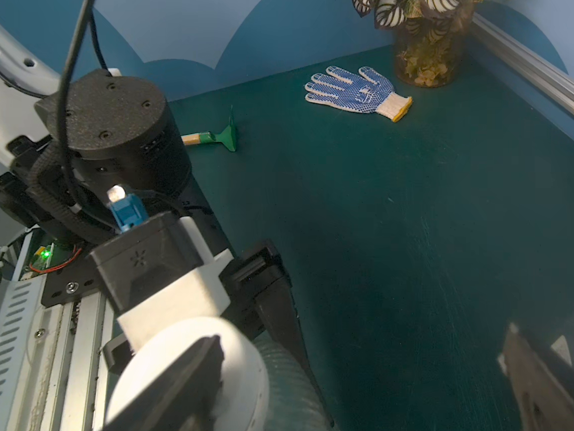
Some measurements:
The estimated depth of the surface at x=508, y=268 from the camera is 39.7 cm.
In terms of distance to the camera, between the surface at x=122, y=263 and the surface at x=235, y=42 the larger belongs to the surface at x=235, y=42.
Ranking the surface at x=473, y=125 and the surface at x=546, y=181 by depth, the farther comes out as the surface at x=473, y=125.
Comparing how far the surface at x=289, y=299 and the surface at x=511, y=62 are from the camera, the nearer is the surface at x=289, y=299.
